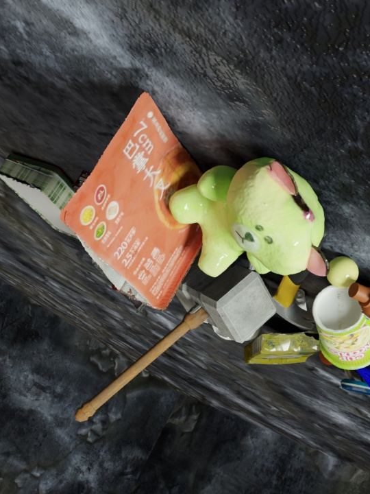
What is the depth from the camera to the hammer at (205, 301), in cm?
93.4
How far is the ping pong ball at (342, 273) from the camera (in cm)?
78.3
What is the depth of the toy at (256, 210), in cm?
68.4
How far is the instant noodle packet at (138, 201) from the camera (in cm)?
70.9
